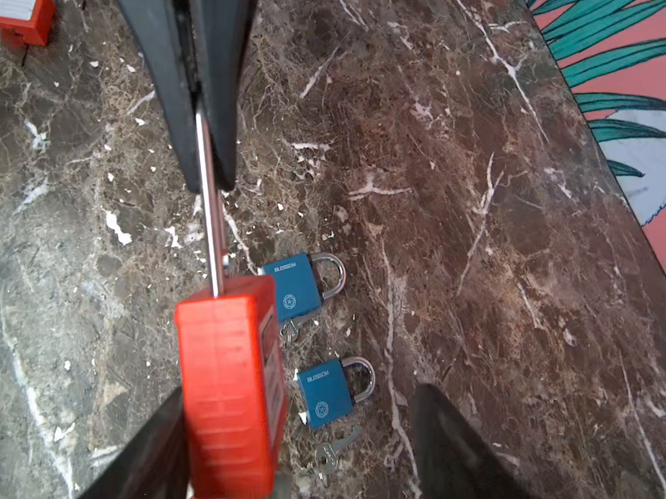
Estimate how far from the lens the red padlock @ 20,13 is.
Answer:
The red padlock @ 20,13 sits about 28.8 cm away.
Relative to where the hand is now, is the thin metal key @ 328,452 left or right?
Answer:
I'm going with right.
Teleop question: on the wrist feed, do I drive up or down to aim at the red padlock @ 20,13?
Answer:
Up, toward the red padlock @ 20,13.
Could you tell me how far to the left or right the red padlock @ 20,13 is from the fingers?
Answer:
Roughly 23.8 cm left.
Where does the thin metal key @ 328,452 lie vertically with respect to the gripper's line of approach, according to the wrist camera?
Answer:
Should be 18.2 cm down.
For this image, determine the depth of the thin metal key @ 328,452.
Answer:
Depth: 25.6 cm.
